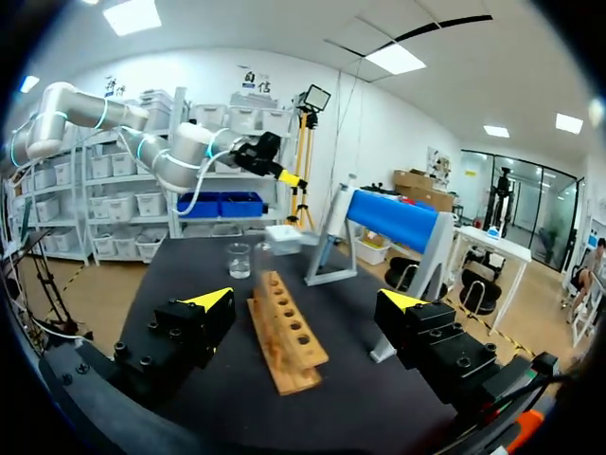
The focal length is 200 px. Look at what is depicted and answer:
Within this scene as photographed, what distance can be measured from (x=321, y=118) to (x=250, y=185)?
1324 millimetres

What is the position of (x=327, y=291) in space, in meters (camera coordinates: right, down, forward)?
(0.053, 0.184, 0.502)

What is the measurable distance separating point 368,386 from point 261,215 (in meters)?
1.843

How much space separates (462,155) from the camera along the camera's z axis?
427.4 centimetres

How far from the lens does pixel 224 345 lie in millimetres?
294

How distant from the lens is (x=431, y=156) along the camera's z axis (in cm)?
365.3

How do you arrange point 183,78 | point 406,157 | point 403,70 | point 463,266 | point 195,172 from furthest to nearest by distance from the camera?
point 406,157
point 463,266
point 403,70
point 183,78
point 195,172

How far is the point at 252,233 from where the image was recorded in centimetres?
213.2

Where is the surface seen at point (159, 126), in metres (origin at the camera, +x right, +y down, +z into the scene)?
(-1.441, -0.925, 1.392)

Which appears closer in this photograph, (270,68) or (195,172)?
(195,172)

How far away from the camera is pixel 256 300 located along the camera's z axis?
36.7cm

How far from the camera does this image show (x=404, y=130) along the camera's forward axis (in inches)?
124.25

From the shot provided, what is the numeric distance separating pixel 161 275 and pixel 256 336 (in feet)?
1.163

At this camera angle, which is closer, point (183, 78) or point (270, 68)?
point (183, 78)

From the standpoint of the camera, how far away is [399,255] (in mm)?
2561

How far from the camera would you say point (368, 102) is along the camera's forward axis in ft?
8.873

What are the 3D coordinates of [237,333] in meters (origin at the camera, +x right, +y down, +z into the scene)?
(-0.137, 0.219, 0.331)

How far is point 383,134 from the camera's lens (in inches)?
117.03

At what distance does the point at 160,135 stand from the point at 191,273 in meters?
1.626

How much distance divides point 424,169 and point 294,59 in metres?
3.320

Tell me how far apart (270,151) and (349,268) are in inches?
15.92

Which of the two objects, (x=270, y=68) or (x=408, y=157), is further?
(x=408, y=157)

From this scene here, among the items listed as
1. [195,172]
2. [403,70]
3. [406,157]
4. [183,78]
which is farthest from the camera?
[406,157]
